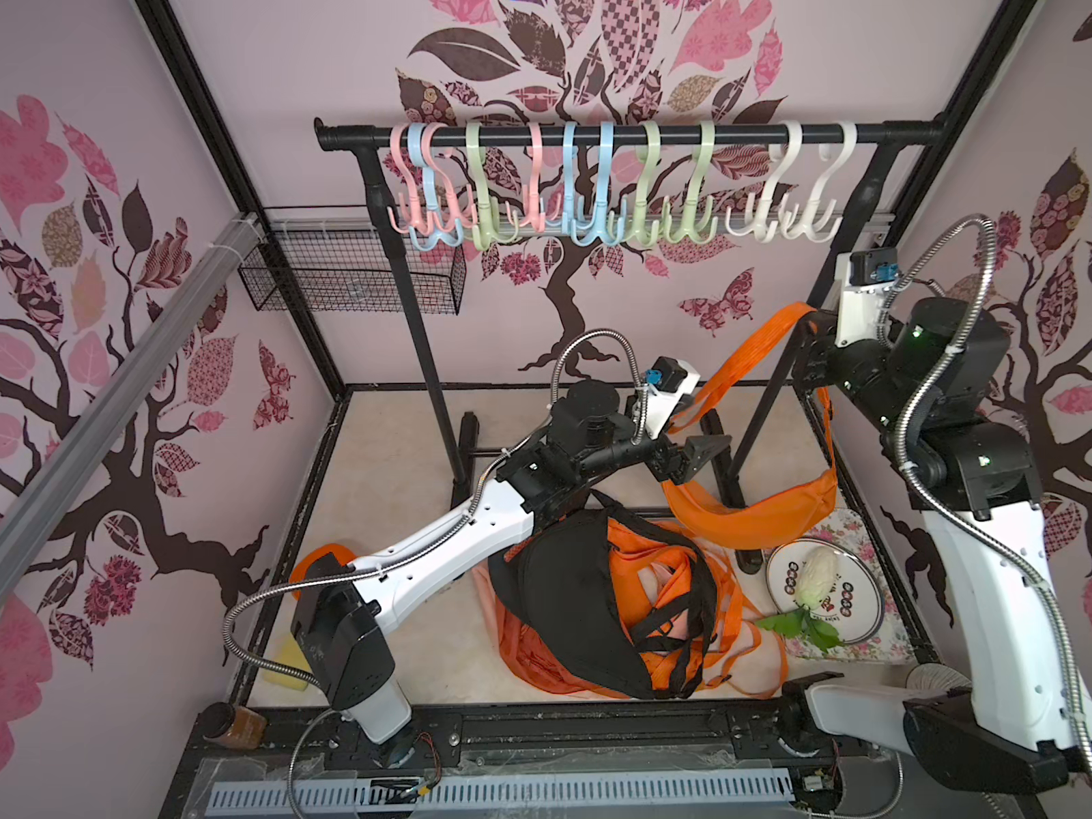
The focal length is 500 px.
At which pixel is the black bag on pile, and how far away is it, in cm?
(613, 594), 80.5 cm
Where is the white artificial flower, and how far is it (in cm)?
(816, 578), 86.6 cm
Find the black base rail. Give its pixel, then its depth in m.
(719, 733), 0.759 m
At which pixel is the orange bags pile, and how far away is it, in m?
(581, 600), 0.774 m
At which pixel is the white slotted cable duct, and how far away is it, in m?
(747, 787), 0.717 m
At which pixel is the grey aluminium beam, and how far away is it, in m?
(18, 524), 0.497 m
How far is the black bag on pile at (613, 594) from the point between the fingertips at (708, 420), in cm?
33.7
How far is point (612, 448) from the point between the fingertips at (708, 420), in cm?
15.6
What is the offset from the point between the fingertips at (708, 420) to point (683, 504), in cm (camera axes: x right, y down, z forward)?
0.5, 13.1, 14.7
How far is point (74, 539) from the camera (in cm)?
58.3
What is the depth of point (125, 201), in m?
0.653
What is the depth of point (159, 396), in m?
0.708
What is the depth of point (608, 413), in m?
0.509
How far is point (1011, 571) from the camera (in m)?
0.374
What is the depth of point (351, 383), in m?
1.278
